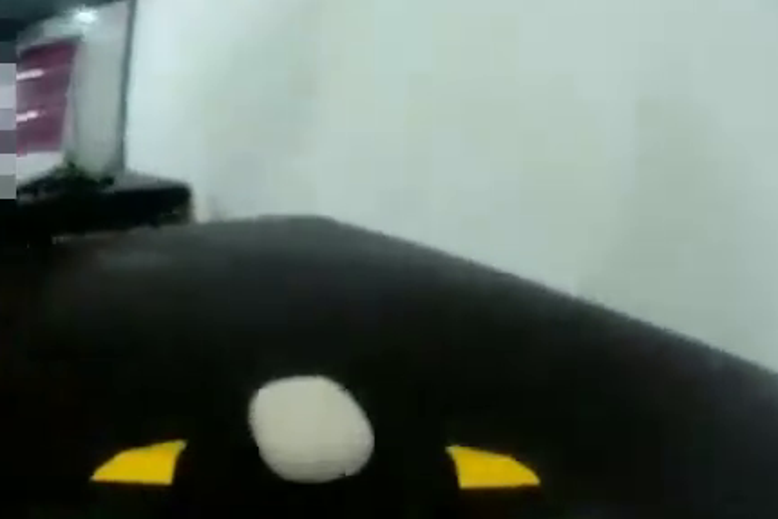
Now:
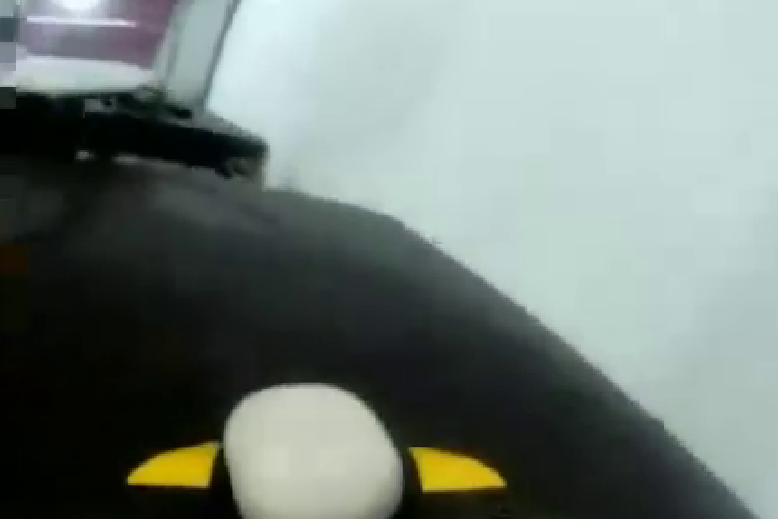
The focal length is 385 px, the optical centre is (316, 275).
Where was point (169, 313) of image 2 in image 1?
[124, 345]
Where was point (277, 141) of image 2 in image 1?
[199, 182]
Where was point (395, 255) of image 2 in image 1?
[322, 248]
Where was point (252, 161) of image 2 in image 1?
[181, 207]
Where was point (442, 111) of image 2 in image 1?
[333, 106]
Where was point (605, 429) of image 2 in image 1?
[555, 333]
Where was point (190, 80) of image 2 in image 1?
[102, 150]
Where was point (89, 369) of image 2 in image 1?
[69, 400]
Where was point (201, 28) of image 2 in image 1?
[102, 95]
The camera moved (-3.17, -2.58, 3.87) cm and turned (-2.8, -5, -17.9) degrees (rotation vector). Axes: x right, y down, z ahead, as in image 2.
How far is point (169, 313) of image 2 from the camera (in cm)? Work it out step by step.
In image 1: (124, 345)
Lens distortion: too large to triangulate
Depth by eye ≈ 21.7 cm
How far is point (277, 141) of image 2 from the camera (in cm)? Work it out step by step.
In image 1: (199, 182)
Lens distortion: small
With the camera's turn undone = (199, 182) rotated by (2.8, 5, 17.9) degrees = (270, 138)
Disparity in x = 270 - 277 = -7 px, too small to triangulate
Depth by eye ≈ 108.8 cm
